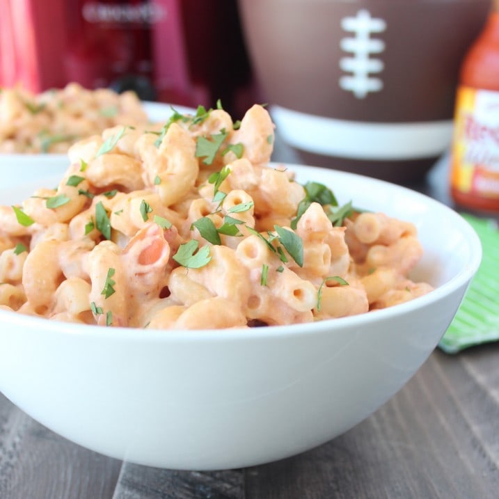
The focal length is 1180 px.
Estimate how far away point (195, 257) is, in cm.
35.1
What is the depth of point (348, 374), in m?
0.332
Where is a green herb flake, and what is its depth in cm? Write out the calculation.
Location: (291, 244)
Edges: (278, 225), (303, 265)
Apparent span = √((303 - 278)² + (265 - 225)²) = 47 px
Physical span ≈ 1.4 cm
Distance from the camera = focal length × physical span / apparent span = 1180 × 1.4 / 47 = 35.1 cm
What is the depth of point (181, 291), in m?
0.349
